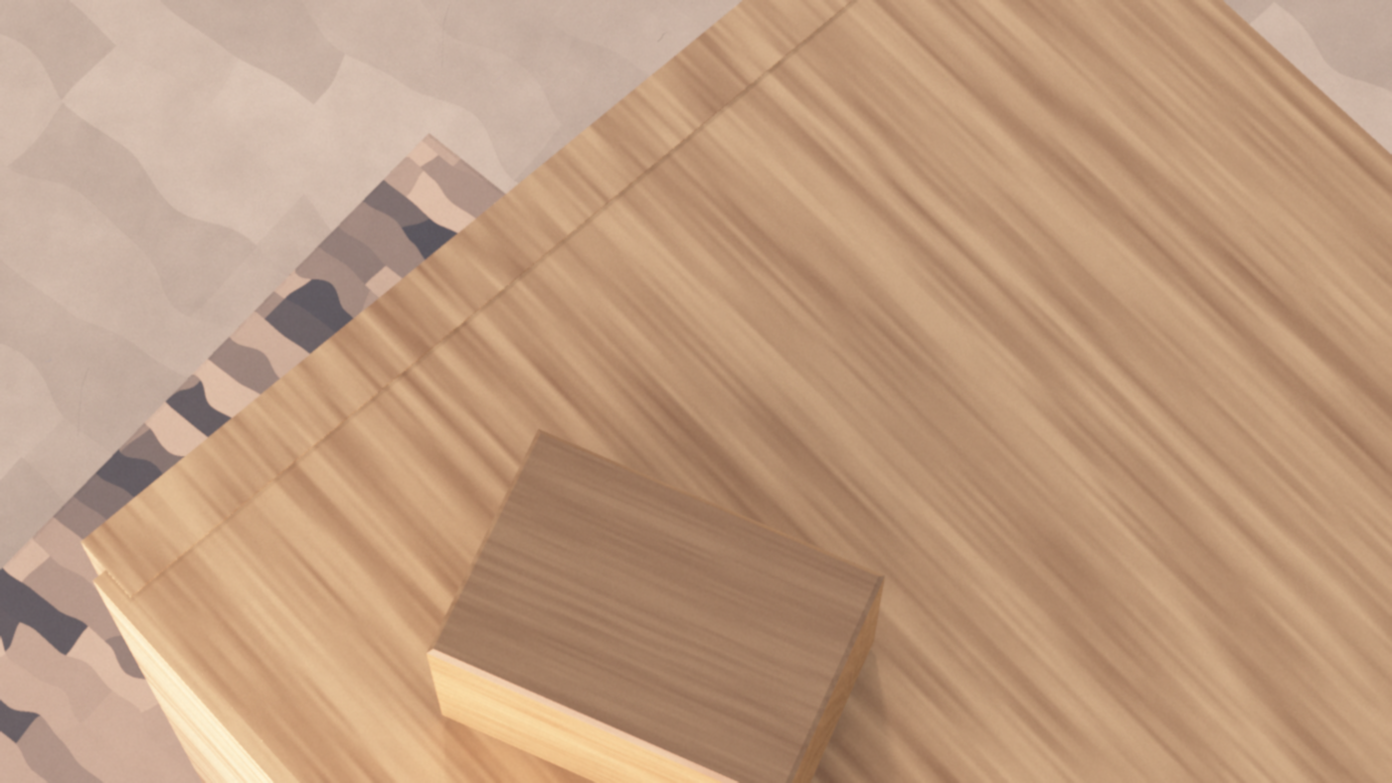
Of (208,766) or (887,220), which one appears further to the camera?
(208,766)

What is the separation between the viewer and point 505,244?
73.4 cm

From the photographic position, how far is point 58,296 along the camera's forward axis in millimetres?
2222

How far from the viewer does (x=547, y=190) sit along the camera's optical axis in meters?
0.74

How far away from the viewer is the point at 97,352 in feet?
7.24

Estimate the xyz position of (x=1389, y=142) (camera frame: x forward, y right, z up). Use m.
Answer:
(2.264, 0.470, 0.169)

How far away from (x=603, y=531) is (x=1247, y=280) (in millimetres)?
164

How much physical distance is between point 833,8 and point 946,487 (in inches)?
4.61

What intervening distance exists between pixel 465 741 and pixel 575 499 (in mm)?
64

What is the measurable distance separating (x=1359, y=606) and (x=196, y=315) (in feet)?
5.21

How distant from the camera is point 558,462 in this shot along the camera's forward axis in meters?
0.67

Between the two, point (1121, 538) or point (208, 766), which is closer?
point (1121, 538)

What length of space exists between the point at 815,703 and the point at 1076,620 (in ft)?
0.26

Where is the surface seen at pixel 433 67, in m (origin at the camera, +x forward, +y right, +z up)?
(2.284, -0.180, 0.222)

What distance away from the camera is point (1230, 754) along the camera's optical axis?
0.69m

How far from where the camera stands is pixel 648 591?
0.66 meters

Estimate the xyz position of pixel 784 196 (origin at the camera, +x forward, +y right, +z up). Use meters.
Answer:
(0.739, 0.020, 0.043)

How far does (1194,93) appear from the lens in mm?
749

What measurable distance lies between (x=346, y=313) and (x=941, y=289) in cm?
66.2

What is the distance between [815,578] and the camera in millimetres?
658

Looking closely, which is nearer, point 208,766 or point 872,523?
point 872,523
